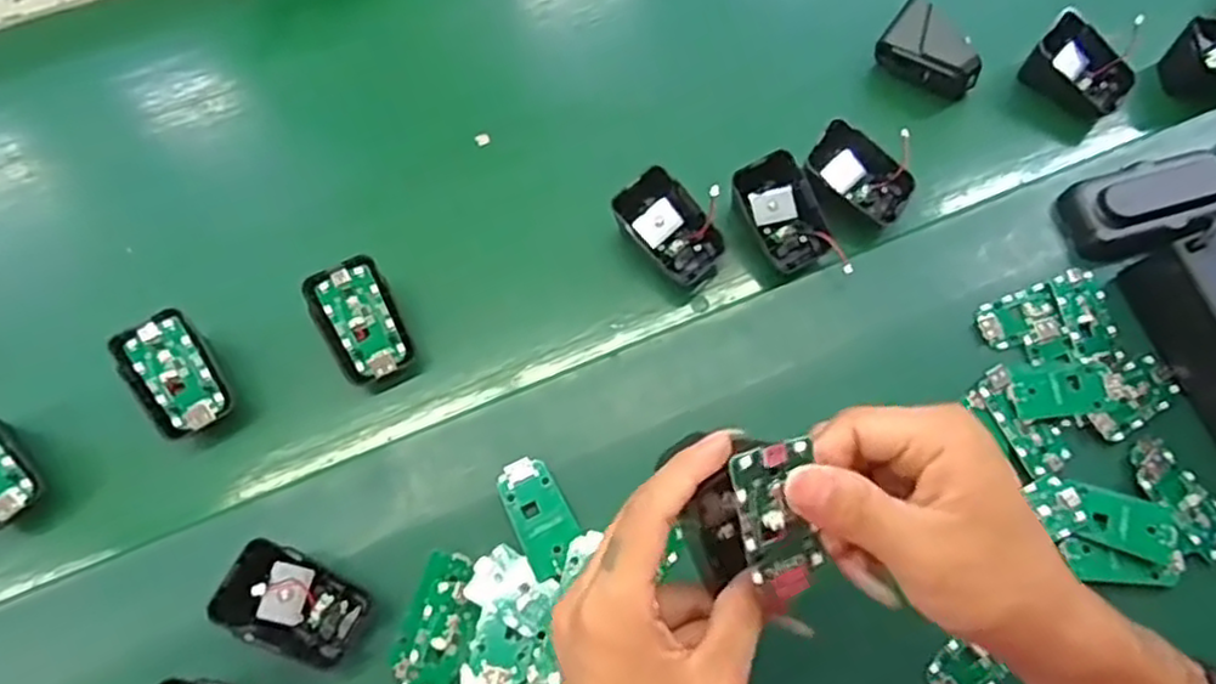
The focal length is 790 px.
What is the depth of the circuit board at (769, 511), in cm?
29.8
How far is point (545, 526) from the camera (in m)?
0.425
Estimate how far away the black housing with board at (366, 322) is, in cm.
46.3
